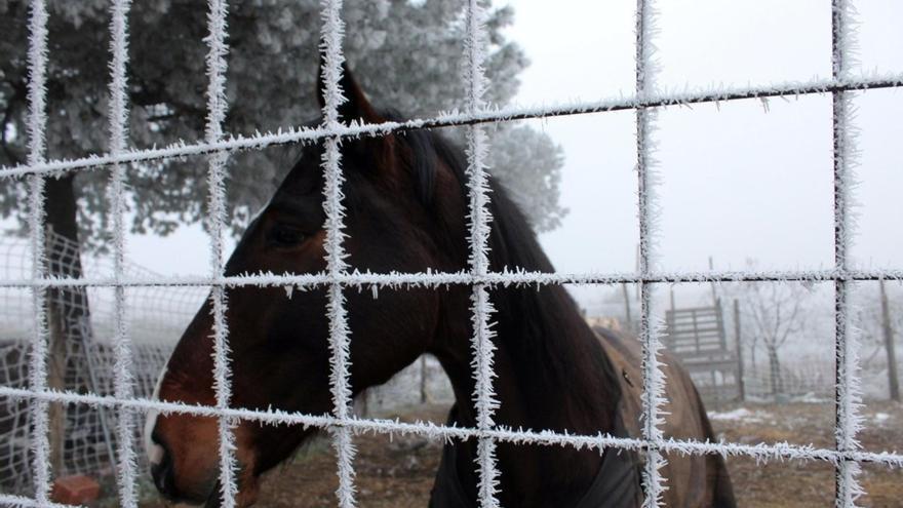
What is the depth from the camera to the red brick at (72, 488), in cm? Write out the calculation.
Opposite edges: (50, 490), (100, 490)
Real span across the line of sight ≈ 31.8 cm
Span in the image = 100 - 50 = 50 px
Focal length ≈ 620 px
Distance from the camera = focal length * real span / span in the image = 620 * 31.8 / 50 = 394.3 cm
